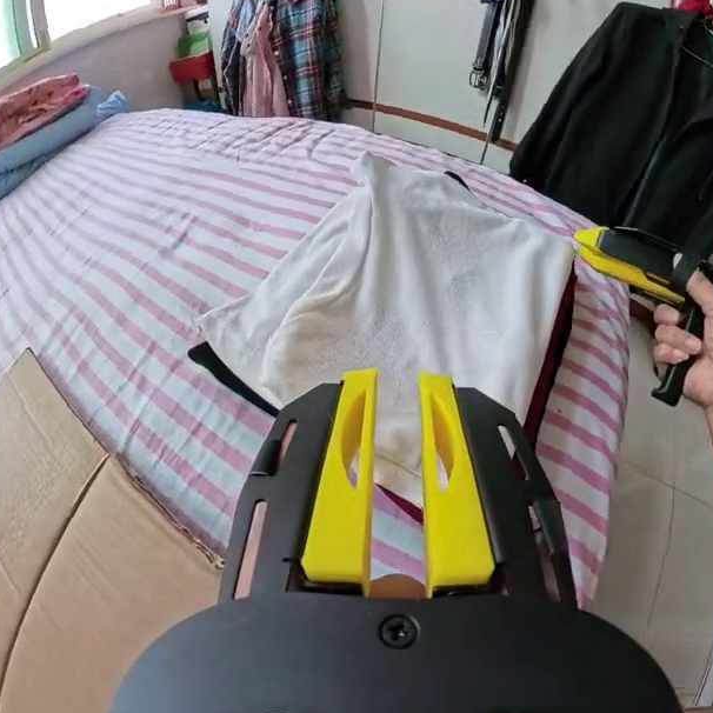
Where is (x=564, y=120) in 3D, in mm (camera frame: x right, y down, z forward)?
(822, -992, 995)

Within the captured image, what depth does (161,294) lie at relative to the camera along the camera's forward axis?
20.80 inches

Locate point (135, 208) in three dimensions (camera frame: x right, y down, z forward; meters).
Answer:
(-0.554, -0.369, 0.685)

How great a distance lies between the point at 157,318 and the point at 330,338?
34.4cm

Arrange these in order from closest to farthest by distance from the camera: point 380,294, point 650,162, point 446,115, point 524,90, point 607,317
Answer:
point 380,294 → point 607,317 → point 650,162 → point 524,90 → point 446,115

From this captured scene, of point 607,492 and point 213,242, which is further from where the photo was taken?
point 213,242

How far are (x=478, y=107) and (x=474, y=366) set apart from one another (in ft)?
5.090

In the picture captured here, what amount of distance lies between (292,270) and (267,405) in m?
0.171

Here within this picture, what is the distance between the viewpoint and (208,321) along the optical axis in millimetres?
373

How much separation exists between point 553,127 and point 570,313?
1.219 metres

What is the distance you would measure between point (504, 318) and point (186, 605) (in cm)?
48.2

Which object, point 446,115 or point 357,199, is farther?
point 446,115

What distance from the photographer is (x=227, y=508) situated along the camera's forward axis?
1.120ft

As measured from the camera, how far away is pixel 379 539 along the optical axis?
11.97 inches

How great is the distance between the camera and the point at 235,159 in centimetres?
76.7

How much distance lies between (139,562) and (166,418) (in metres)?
0.190

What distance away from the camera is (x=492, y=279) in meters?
0.377

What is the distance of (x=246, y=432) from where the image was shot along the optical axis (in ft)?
1.294

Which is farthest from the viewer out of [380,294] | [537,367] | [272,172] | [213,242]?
[272,172]

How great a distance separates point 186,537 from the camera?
298mm

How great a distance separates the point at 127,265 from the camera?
57.5cm

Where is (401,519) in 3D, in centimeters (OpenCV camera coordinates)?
(4.5, 16.7, 31.2)

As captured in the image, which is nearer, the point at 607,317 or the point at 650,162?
the point at 607,317
